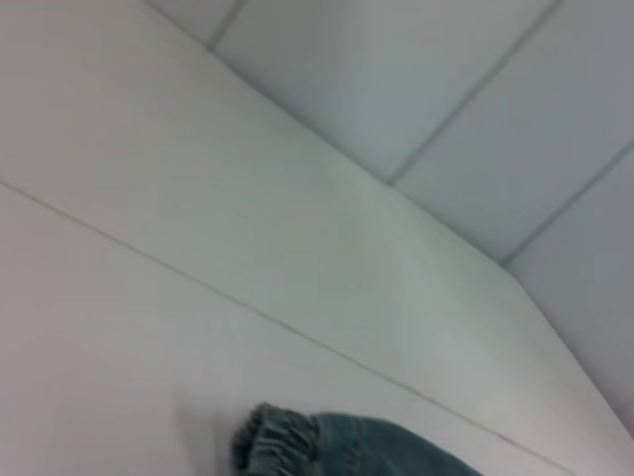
Q: 580 mm — is the waist ruffle @ column 278, row 440 closer than that to the camera?
A: Yes
Q: What's the distance to the point at column 534, row 301 from the camera position (mm)?
A: Its depth is about 1221 mm.
Q: How far is the point at column 459, row 400 from me, looking through this camera (mm)?
A: It's roughly 584 mm from the lens.
Q: What's the depth to the point at column 378, row 324 (mm)?
A: Roughly 579 mm.
Q: Estimate the distance from the camera to the point at column 430, row 122. Measure in mm.
A: It's about 996 mm away.
Q: Which of the point at column 101, row 220 and the point at column 565, row 104 is at the front, depth-wise?
A: Should be the point at column 101, row 220.
Q: From this vantage point, how far off is the point at column 499, row 315 (mm)?
A: Estimated at 949 mm.
